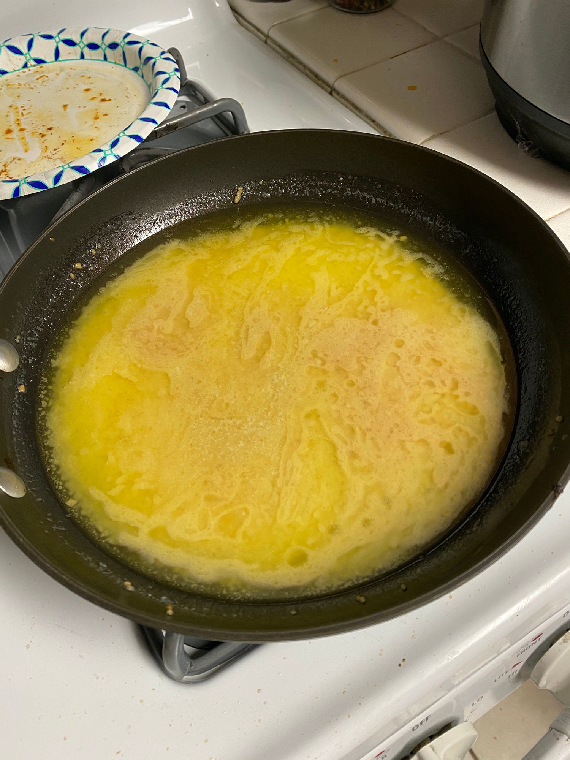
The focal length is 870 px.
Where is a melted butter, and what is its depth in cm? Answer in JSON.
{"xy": [278, 407], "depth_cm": 44.6}
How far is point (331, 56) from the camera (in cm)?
61.9
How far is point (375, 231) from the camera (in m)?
0.51
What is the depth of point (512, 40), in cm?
48.8
